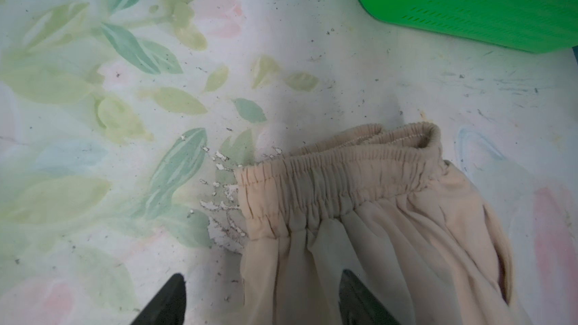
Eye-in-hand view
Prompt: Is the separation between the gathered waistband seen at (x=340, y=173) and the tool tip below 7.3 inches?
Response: Yep.

